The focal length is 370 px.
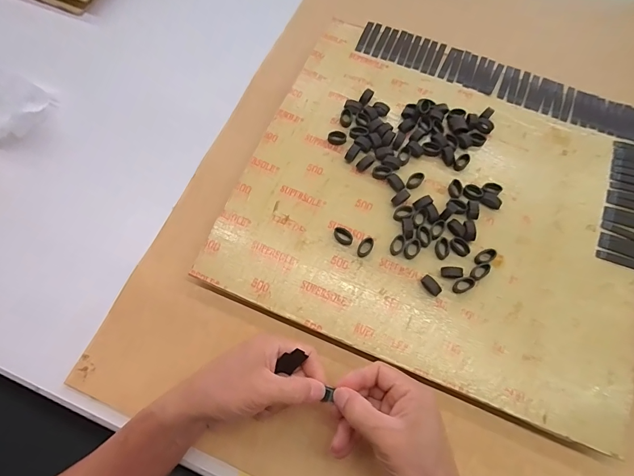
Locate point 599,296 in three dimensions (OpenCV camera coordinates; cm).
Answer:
(28.9, 6.0, 37.8)

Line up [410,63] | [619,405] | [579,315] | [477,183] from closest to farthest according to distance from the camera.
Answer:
[619,405]
[579,315]
[477,183]
[410,63]

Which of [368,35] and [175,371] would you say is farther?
[368,35]

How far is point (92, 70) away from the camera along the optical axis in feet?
1.784

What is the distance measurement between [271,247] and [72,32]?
0.439m

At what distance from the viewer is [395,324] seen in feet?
1.212

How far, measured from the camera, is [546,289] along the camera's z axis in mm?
382

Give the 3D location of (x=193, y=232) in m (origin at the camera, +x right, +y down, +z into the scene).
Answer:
(-0.140, -0.007, 0.420)

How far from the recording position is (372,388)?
1.079ft

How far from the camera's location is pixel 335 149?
44.0 cm

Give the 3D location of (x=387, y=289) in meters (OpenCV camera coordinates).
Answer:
(0.073, 0.054, 0.382)

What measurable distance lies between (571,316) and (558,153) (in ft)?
0.648

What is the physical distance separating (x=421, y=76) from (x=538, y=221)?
0.232 metres

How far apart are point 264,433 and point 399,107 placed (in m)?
0.394

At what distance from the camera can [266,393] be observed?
0.293 m

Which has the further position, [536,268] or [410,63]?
[410,63]

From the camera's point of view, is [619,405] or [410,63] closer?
[619,405]

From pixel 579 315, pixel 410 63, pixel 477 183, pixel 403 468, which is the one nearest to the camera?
pixel 403 468

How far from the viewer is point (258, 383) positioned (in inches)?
11.72

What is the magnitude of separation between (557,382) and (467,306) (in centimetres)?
10.3

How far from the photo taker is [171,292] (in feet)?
1.304

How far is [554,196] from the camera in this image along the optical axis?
0.424 m

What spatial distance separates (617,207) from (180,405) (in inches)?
19.38
